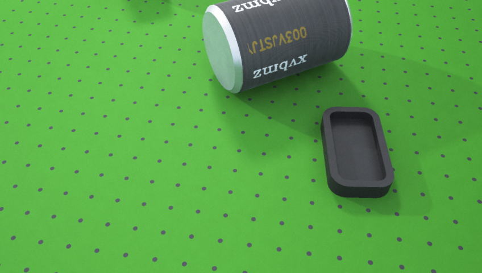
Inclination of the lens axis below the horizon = 49°
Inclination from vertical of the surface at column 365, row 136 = 90°
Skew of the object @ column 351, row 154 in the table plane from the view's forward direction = 2°
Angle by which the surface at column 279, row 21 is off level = 38°
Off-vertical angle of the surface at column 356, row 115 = 0°
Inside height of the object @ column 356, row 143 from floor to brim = 0.008 m
